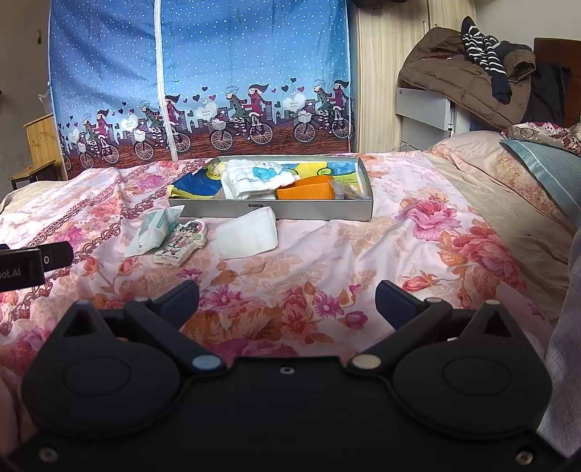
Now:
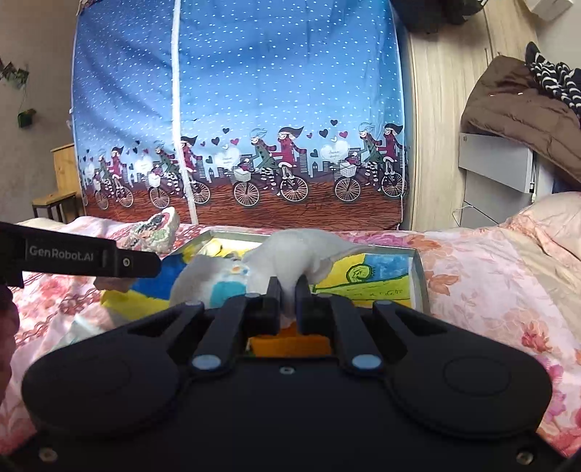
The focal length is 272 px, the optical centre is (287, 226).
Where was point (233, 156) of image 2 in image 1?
[211, 109]
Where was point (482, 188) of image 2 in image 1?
[415, 129]
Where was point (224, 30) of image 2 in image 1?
[202, 6]
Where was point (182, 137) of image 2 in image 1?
[166, 96]
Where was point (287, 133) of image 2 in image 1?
[255, 89]
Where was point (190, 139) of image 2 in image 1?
[173, 98]
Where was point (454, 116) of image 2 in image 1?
[392, 74]
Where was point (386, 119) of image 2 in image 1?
[335, 76]
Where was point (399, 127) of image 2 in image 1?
[346, 83]
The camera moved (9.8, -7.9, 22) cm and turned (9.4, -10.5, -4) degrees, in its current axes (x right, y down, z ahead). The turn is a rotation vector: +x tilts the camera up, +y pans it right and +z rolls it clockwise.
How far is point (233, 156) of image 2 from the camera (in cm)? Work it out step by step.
In image 1: (211, 109)
Lens distortion: too large to triangulate
Estimated depth ≈ 92.0 cm
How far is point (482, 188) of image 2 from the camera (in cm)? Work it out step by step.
In image 1: (415, 129)
Lens distortion: too large to triangulate
Estimated depth ≈ 70.7 cm
